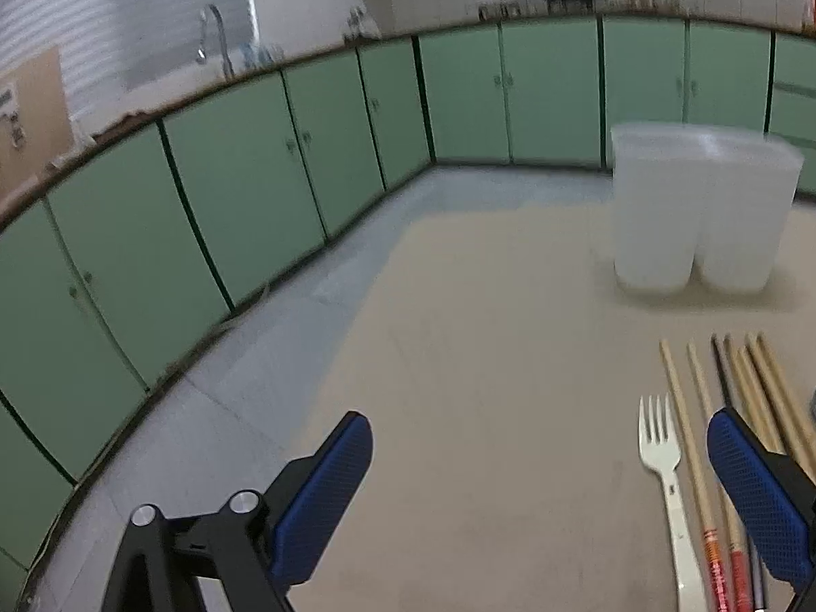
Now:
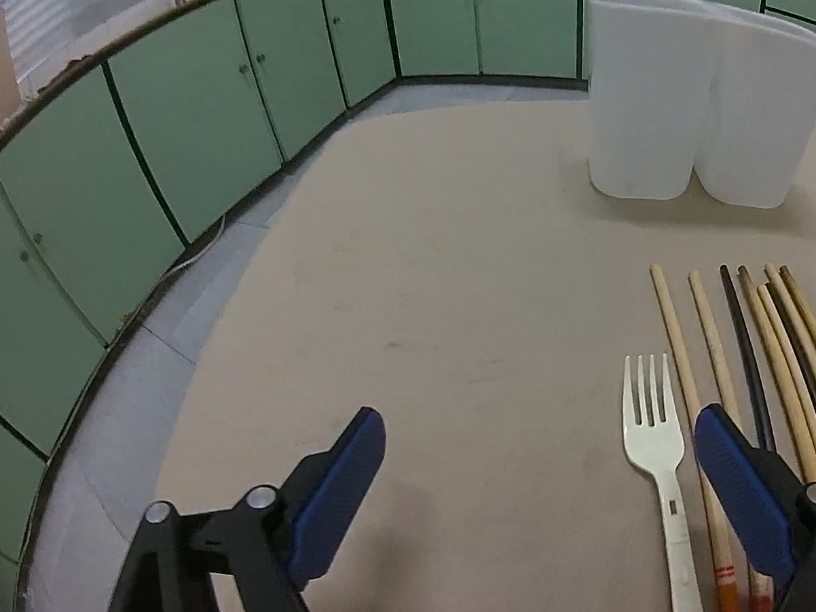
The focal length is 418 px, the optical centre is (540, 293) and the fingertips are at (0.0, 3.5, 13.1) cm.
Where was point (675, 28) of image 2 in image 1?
[675, 167]
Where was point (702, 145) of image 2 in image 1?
[699, 246]
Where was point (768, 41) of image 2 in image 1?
[744, 168]
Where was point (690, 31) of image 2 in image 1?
[687, 168]
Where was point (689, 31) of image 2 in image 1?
[686, 168]
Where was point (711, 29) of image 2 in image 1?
[703, 165]
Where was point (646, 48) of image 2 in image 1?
[655, 183]
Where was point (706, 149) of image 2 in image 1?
[702, 249]
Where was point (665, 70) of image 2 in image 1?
[669, 197]
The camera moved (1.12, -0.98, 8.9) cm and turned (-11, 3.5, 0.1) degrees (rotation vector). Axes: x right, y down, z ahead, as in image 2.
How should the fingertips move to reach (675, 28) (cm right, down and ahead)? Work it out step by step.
Same point in image 1: (675, 167)
Lens distortion: too large to triangulate
Depth by eye ≈ 16.9 cm
Right of the camera ≈ 6.8 cm
Down from the camera ≈ -13.2 cm
From the fingertips = (right, down, depth) - fingertips = (6.8, -13.2, 16.9) - (0.0, 3.5, 13.1) = (6.8, -16.7, 3.8) cm
Between the fingers? no
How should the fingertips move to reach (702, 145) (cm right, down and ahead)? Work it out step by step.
Same point in image 1: (699, 246)
Lens distortion: too large to triangulate
Depth by eye ≈ 24.0 cm
Right of the camera ≈ 10.4 cm
Down from the camera ≈ -9.4 cm
From the fingertips = (right, down, depth) - fingertips = (10.4, -9.4, 24.0) - (0.0, 3.5, 13.1) = (10.4, -12.9, 10.9) cm
Between the fingers? no
